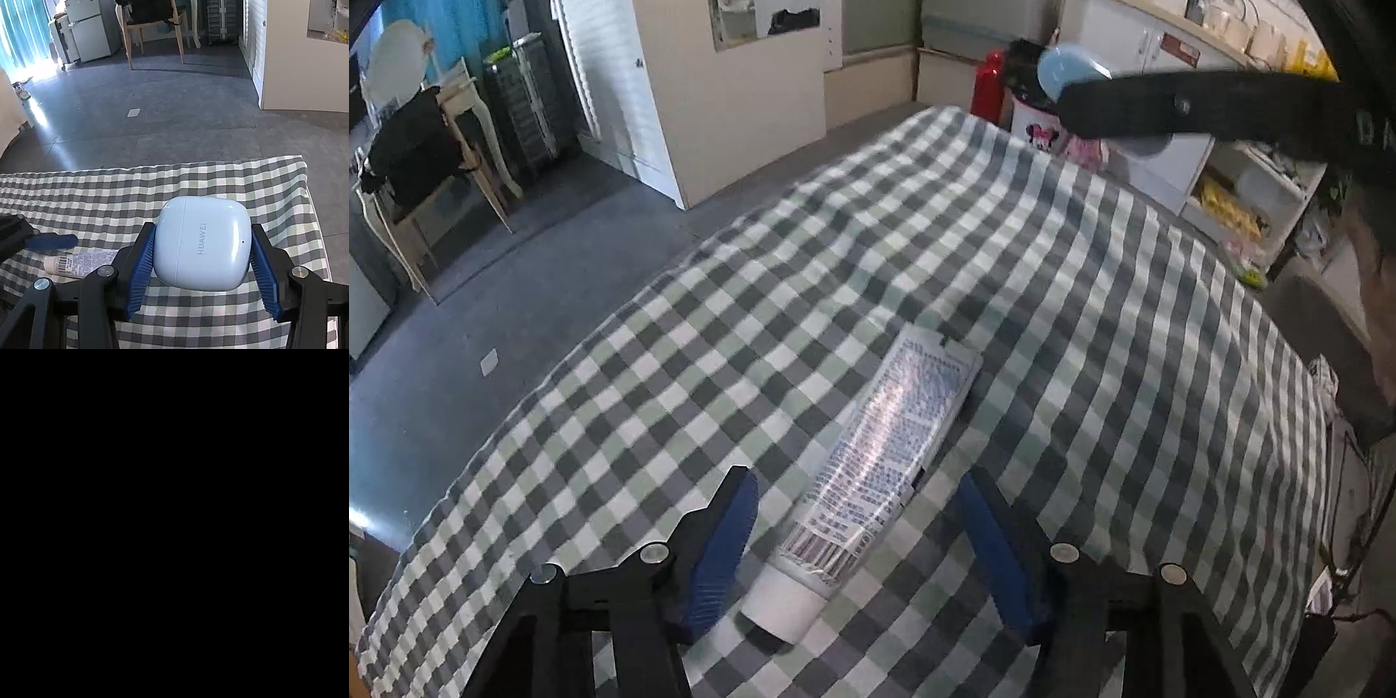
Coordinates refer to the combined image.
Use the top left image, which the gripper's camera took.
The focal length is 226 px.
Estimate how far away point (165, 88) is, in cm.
143.0
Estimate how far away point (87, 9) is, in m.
1.62
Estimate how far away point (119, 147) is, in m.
1.08
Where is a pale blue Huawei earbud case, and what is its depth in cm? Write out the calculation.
Pixel: (203, 242)
Edge pixels: (154, 238), (251, 248)
Size in the image = sqrt((251 - 154)^2 + (248 - 238)^2) = 98 px
Real size ≈ 4.6 cm
Distance = focal length * real size / size in the image = 226 * 4.6 / 98 = 10.6 cm
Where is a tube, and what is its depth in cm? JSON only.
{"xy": [82, 262], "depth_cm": 18.6}
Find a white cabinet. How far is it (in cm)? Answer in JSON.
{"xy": [308, 34], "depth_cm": 83.8}
